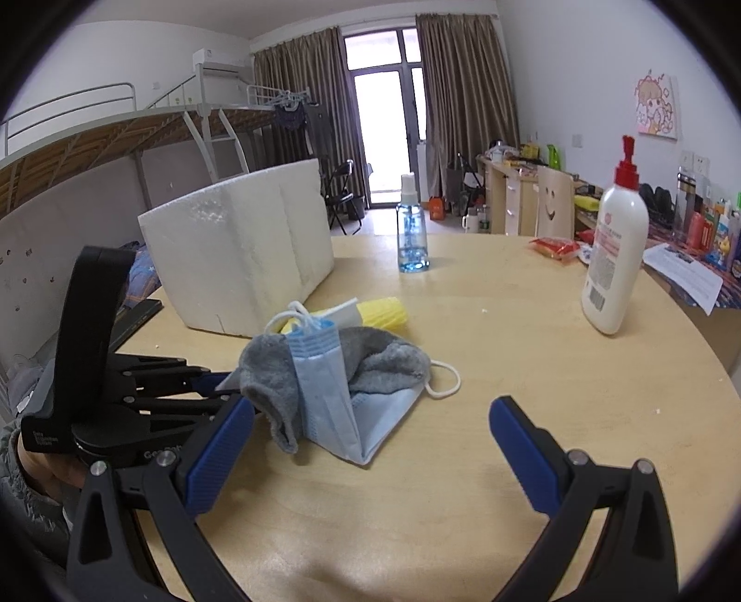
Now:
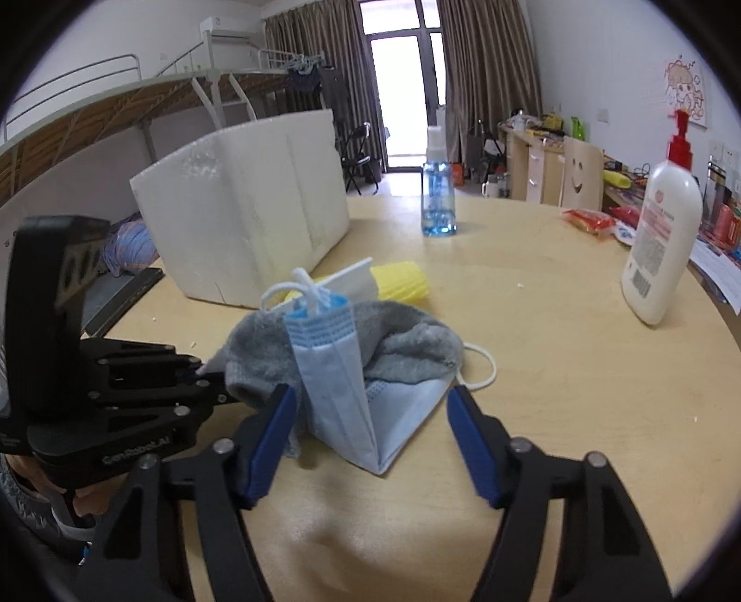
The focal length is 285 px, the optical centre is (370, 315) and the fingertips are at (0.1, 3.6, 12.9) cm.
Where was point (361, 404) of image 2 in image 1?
[346, 403]
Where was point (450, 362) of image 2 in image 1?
[418, 374]
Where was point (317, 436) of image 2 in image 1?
[310, 436]
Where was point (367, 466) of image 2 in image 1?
[352, 458]
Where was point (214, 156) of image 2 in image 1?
[220, 204]
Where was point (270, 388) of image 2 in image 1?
[273, 393]
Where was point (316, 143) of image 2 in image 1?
[305, 191]
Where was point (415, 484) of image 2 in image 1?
[394, 472]
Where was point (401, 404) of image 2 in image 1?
[379, 409]
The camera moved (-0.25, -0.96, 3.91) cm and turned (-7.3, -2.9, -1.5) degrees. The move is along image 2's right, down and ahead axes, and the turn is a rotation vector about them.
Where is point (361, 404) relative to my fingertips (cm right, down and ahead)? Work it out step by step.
Match in image 1: (346, 403)
Lens distortion: small
Corrected for the turn = (346, 403) rotated by (7.3, 2.9, 1.5) degrees = (359, 364)
Parallax in y = 364 - 404 = -40 px
Pixels from centre = 364 - 315 = 49 px
Depth = (focal length · move down - pixels from centre · move ahead) / parallax = (285 · (-0.96) - 49 · 3.91) / (-40) = (-273.6 - 191.59) / (-40) = -465.19 / (-40) = 11.6 cm
Right of the camera = (x - centre x) · depth / focal length = (361 - 370) · 11.6 / 285 = -0.4 cm
Down from the camera = (y - centre y) · depth / focal length = (404 - 315) · 11.6 / 285 = 3.6 cm
From the fingertips = (right, down, depth) - fingertips = (-0.4, 3.6, 11.6) - (0.1, 3.6, 12.9) = (-0.5, 0.0, -1.3) cm
Between the fingers? yes
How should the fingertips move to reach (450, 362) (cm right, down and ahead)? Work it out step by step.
Match in image 1: (418, 374)
Lens distortion: small
Corrected for the turn = (418, 374) rotated by (7.3, 2.9, 1.5) degrees = (431, 339)
Parallax in y = 339 - 362 = -23 px
Pixels from centre = 339 - 315 = 24 px
Depth = (focal length · move down - pixels from centre · move ahead) / parallax = (285 · (-0.96) - 24 · 3.91) / (-23) = (-273.6 - 93.84) / (-23) = -367.44 / (-23) = 16.0 cm
Right of the camera ≈ 4.6 cm
Down from the camera ≈ 2.8 cm
From the fingertips = (right, down, depth) - fingertips = (4.6, 2.8, 16.0) - (0.1, 3.6, 12.9) = (4.5, -0.8, 3.1) cm
Between the fingers? no
